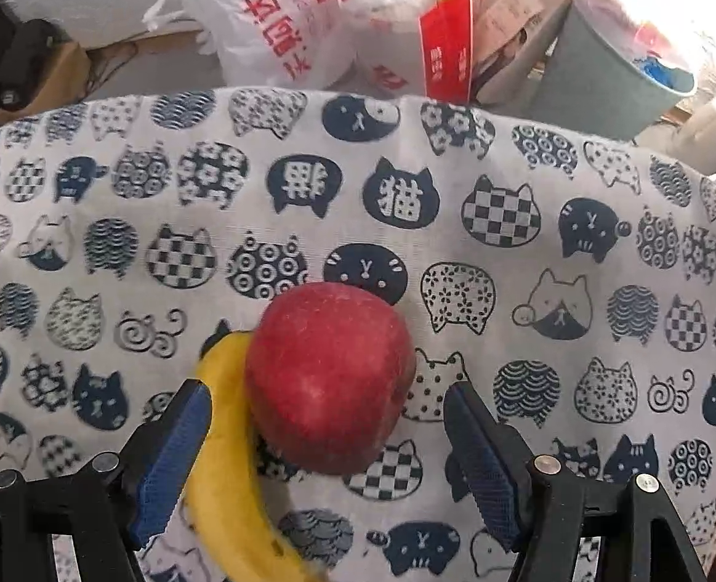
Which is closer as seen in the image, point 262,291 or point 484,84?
point 262,291

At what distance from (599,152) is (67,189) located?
0.327 meters

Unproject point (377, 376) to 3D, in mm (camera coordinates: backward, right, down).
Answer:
(-120, 6, 27)

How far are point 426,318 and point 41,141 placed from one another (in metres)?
0.283

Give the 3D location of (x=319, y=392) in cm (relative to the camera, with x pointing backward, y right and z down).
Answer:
(-11.5, -1.2, 3.1)

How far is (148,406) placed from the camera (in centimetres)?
17.4

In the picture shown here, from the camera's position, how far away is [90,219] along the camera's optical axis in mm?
183

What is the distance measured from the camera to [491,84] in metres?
0.563

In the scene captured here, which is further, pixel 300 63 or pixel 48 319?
pixel 300 63

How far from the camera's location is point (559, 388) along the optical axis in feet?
0.585

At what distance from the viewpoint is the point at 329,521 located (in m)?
0.165

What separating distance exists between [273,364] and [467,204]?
0.396 ft

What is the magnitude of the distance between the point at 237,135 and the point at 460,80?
0.483 m

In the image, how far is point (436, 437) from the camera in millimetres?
175

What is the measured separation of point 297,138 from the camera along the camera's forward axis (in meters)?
0.185

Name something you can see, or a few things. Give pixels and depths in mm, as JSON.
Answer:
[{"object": "red apple", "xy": [329, 376], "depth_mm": 116}]

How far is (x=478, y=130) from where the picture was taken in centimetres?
17.5
